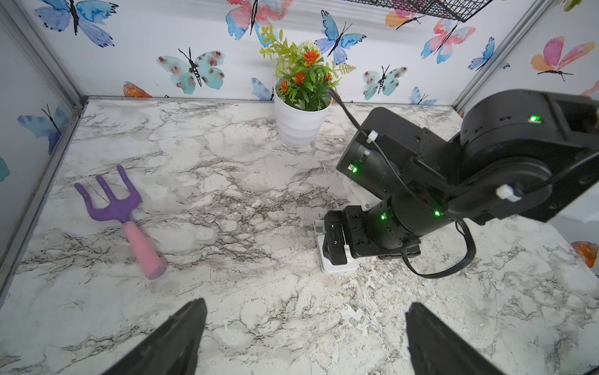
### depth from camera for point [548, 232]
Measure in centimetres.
53.4

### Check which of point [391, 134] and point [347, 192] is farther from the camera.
point [347, 192]

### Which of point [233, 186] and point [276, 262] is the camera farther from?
point [233, 186]

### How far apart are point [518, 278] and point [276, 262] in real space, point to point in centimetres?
51.7

